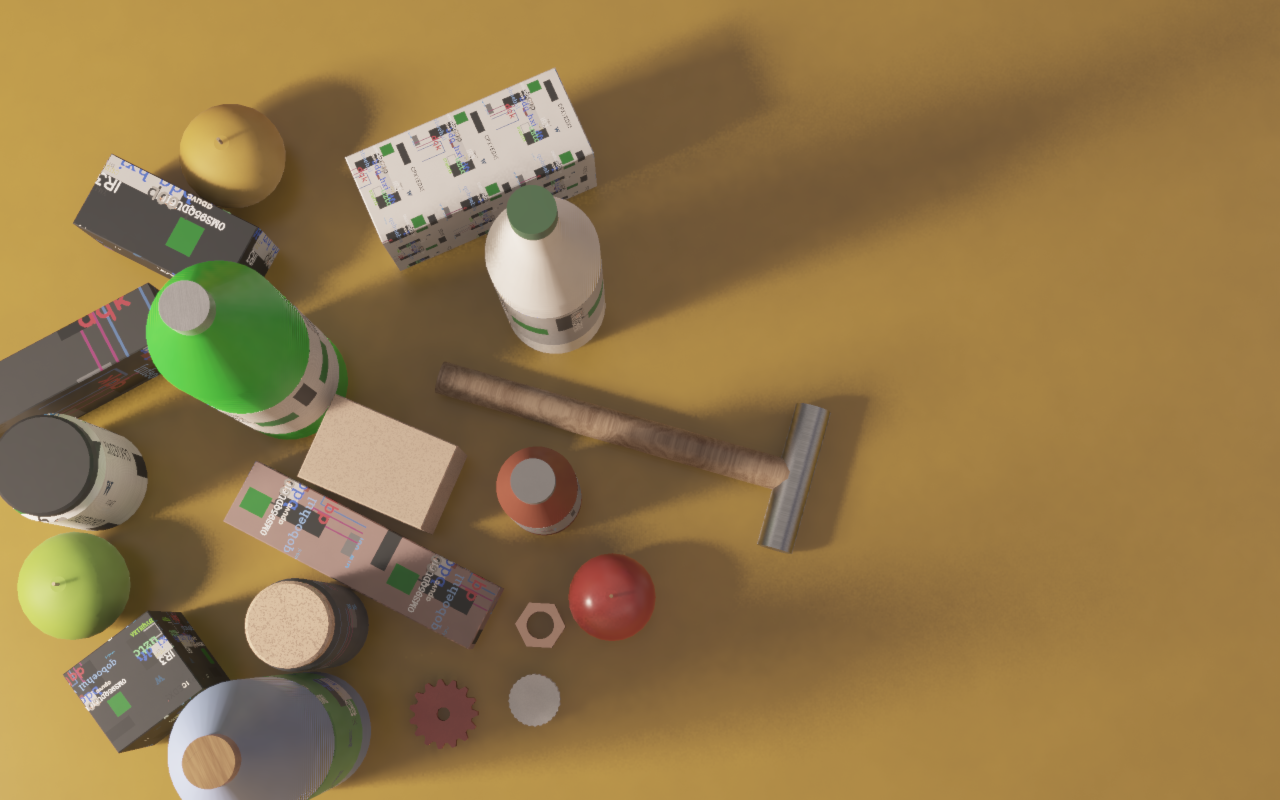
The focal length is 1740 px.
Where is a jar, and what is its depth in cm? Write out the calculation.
Pixel: (306, 625)
Edge pixels: (307, 579), (307, 669)
Span in pixels = 669 − 579 = 90 px
Actual span ≈ 5.9 cm
Distance from the camera = focal length × actual span / span in pixels = 1740 × 5.9 / 90 = 114.1 cm
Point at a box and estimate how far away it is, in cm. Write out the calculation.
Pixel: (383, 464)
Edge pixels: (316, 434), (450, 492)
Span in pixels = √((450 − 316)² + (492 − 434)²) = 146 px
Actual span ≈ 10.5 cm
Distance from the camera = focal length × actual span / span in pixels = 1740 × 10.5 / 146 = 125.1 cm
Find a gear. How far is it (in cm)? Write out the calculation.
Pixel: (431, 717)
Edge pixels: (423, 734), (468, 689)
Span in pixels = √((468 − 423)² + (734 − 689)²) = 64 px
Actual span ≈ 4.7 cm
Distance from the camera = focal length × actual span / span in pixels = 1740 × 4.7 / 64 = 127.8 cm
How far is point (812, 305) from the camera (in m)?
1.328
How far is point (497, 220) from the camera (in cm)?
114.0
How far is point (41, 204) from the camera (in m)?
1.338
